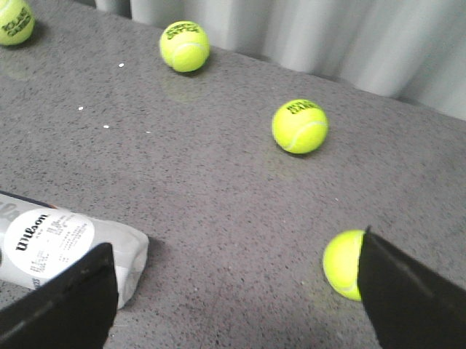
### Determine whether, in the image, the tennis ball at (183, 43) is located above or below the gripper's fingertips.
above

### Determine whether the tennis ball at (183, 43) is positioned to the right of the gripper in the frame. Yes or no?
no

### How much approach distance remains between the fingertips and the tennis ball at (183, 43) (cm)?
40.7

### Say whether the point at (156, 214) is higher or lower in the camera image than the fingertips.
higher

